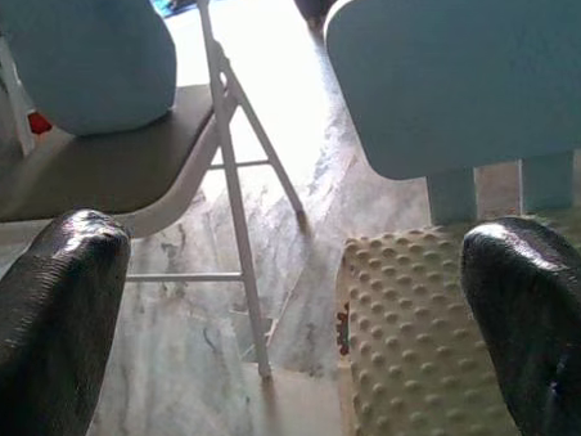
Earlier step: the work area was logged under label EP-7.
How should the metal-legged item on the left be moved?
Grip it firmly by its frame and keep the legs from scraping the floor.
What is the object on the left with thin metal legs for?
Sitting on
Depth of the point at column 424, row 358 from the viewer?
I'd say 0.429 meters.
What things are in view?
A folding chair, a pale blue panel, a bumpy cream surface, a marbled floor and black gripper fingers
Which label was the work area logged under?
The work area was logged under label EP-7.
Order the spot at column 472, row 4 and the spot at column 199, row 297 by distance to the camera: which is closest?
The closer one is the spot at column 472, row 4.
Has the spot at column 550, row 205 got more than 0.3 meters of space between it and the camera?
Yes
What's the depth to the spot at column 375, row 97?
The camera is 0.476 meters from the spot at column 375, row 97.
